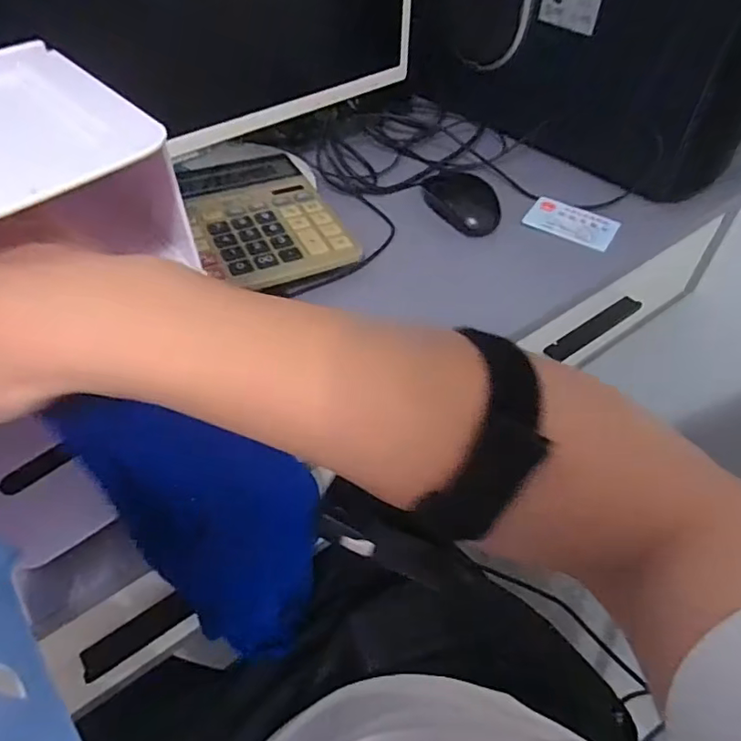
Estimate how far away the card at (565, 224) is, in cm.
53.7
